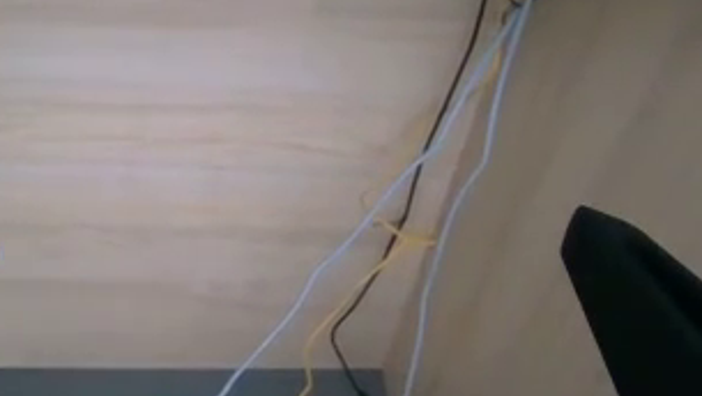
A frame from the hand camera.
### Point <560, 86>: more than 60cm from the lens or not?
yes

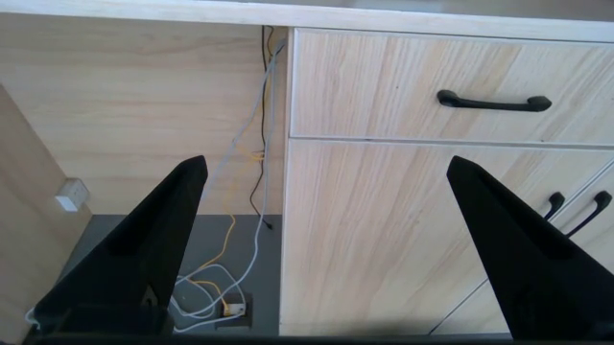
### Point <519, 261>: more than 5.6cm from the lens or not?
yes

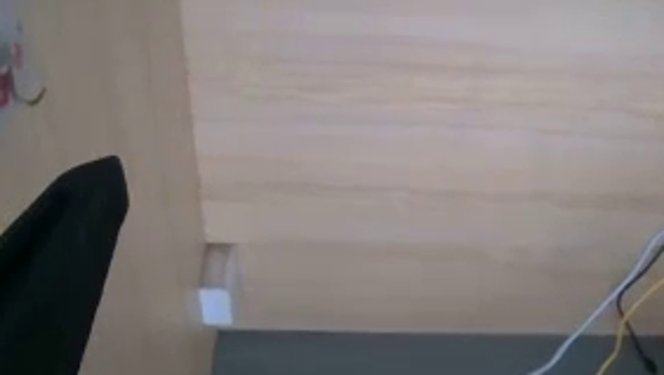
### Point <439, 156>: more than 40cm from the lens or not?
yes

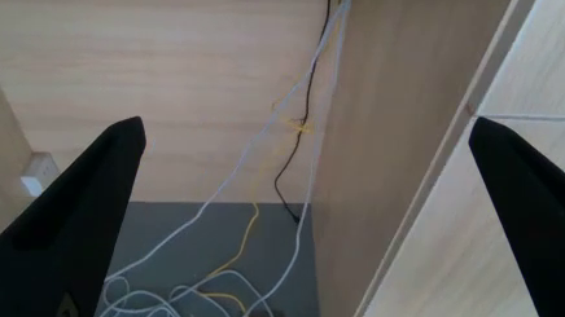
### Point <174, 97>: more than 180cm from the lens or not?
no

